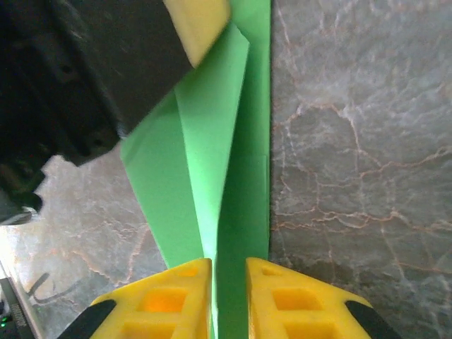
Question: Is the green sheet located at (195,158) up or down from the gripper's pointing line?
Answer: up

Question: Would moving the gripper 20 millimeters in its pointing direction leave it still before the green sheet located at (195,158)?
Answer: yep

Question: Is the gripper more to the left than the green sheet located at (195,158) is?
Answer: nope

